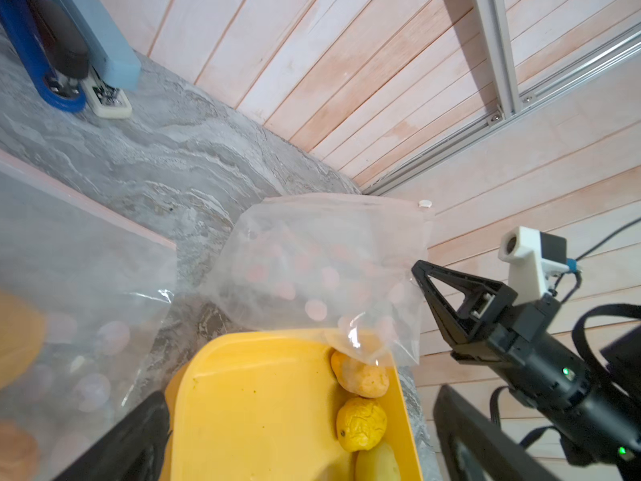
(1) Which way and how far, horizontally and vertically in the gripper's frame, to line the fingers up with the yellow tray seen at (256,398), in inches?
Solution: Left by 2.0 inches, down by 7.6 inches.
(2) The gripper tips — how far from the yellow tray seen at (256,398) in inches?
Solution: About 9.5 inches.
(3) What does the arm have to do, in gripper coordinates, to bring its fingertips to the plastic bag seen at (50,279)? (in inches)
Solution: Left by 7.9 inches, down by 1.2 inches, forward by 4.6 inches.
